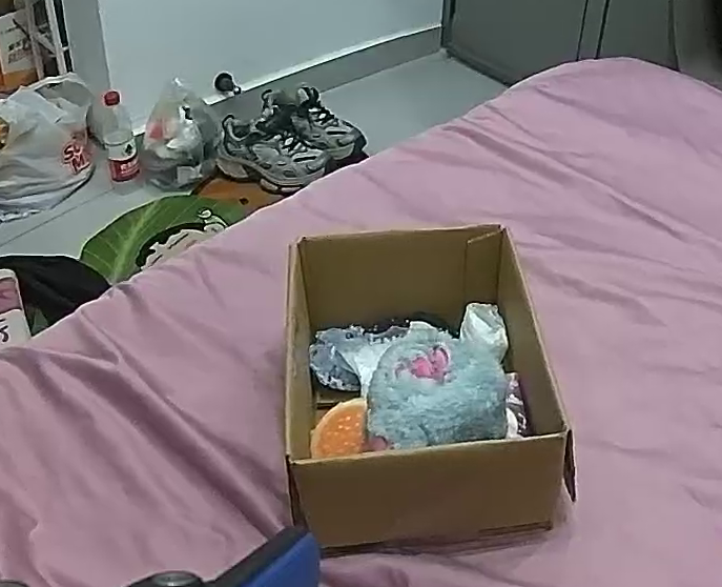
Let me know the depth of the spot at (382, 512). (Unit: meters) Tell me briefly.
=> The spot at (382, 512) is at a depth of 0.416 m.
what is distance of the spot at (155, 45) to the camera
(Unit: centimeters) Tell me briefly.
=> The spot at (155, 45) has a depth from the camera of 150.5 cm.
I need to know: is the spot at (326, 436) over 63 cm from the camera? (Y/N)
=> N
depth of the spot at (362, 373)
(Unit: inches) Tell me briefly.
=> From where the picture was taken, the spot at (362, 373) is about 20.0 in away.
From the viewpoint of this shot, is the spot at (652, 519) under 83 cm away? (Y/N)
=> Y
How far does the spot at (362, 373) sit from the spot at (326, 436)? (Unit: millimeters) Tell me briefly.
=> The spot at (362, 373) lies at a distance from the spot at (326, 436) of about 55 mm.
